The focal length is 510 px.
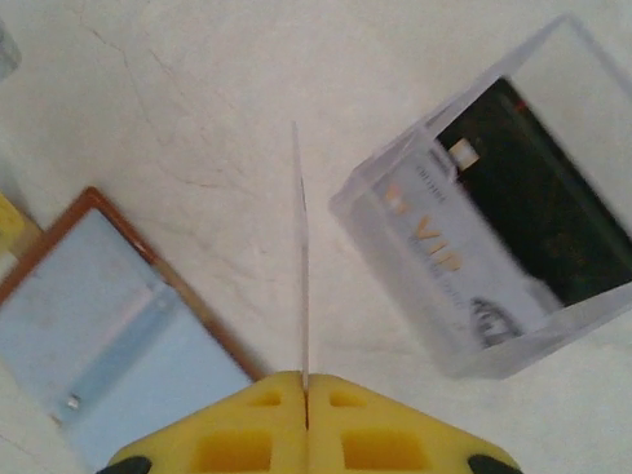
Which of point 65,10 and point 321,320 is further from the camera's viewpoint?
point 65,10

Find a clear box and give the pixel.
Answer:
(596, 93)

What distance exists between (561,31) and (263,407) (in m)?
0.250

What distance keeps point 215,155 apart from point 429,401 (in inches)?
6.52

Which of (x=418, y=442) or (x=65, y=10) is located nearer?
(x=418, y=442)

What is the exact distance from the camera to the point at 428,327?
0.826 ft

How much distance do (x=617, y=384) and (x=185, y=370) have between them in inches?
8.02

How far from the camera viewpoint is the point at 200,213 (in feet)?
0.886

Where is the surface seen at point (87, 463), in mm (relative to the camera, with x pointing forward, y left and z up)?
(267, 120, -119)

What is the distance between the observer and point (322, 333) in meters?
0.259

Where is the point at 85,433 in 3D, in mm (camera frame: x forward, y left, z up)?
(259, 118, -100)

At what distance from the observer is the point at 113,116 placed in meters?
0.279

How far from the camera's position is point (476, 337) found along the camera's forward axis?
22.9 cm

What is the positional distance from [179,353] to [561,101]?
0.741 feet

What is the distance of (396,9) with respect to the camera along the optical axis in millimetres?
260

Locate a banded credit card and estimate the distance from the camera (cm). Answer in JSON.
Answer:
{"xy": [503, 234], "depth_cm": 21.4}

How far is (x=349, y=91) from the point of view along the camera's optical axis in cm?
26.2

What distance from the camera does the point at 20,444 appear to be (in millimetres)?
278

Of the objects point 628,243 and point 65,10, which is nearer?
point 628,243
